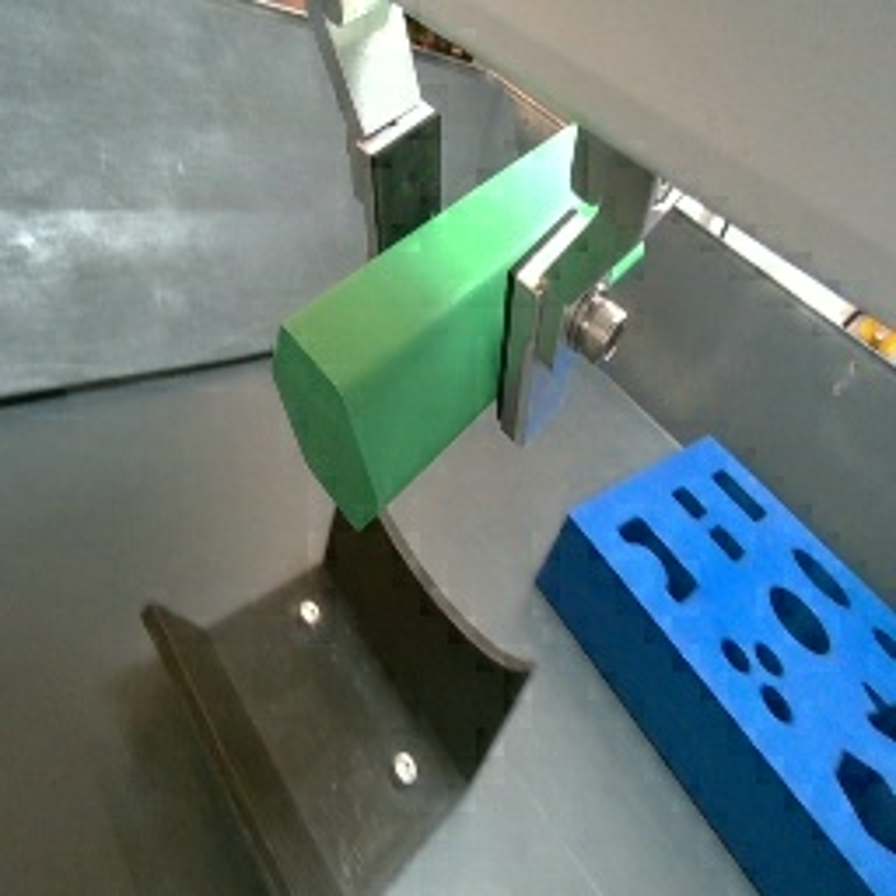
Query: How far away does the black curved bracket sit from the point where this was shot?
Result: 25.6 cm
